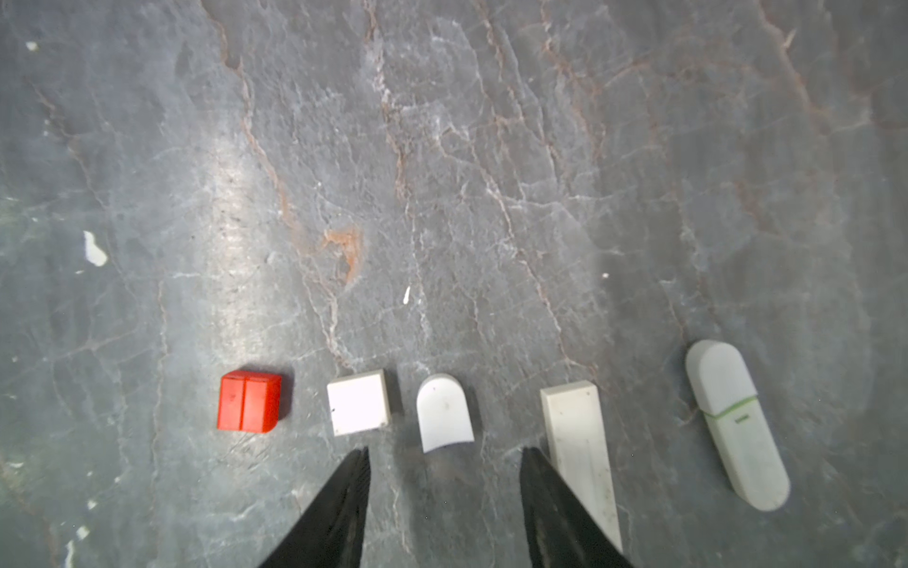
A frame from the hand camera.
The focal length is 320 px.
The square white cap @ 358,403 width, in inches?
0.8
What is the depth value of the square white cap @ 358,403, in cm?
10.4
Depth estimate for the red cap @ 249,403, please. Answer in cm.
10.2
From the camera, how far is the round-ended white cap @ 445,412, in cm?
10.5
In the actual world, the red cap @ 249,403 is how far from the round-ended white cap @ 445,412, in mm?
63
